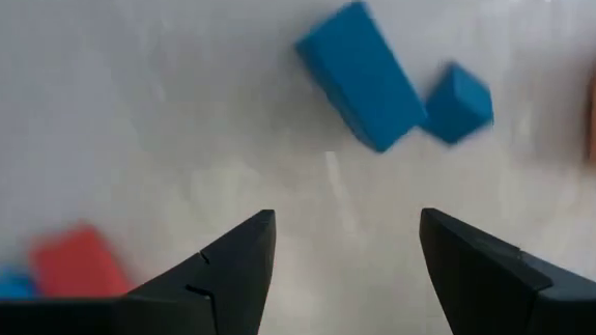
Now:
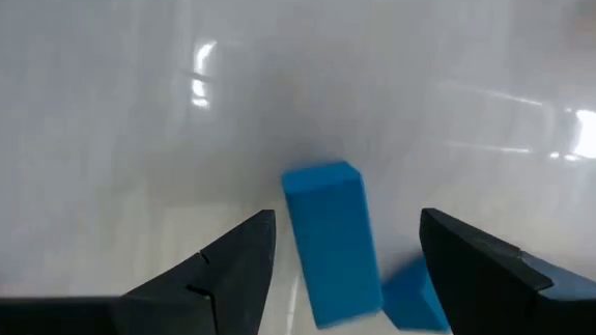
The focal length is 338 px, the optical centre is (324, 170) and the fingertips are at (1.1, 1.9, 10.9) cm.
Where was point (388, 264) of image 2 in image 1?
[422, 83]
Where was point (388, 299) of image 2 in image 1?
[430, 115]
